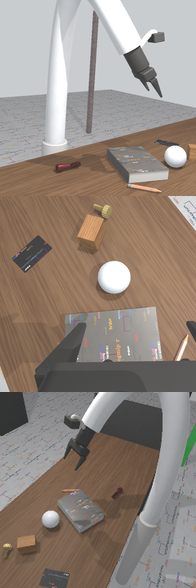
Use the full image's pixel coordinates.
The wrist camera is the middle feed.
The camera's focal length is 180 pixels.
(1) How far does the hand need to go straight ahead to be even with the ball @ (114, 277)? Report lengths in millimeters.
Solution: Approx. 198 millimeters
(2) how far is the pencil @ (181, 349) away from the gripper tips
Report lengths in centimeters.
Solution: Approx. 24.7 centimeters
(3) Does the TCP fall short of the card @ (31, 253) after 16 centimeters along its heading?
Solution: Yes
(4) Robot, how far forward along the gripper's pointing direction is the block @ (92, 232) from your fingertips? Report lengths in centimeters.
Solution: Approx. 28.0 centimeters
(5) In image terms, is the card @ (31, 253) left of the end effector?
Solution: Yes
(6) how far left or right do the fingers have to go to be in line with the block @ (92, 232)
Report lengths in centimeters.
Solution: Left by 7.3 centimeters
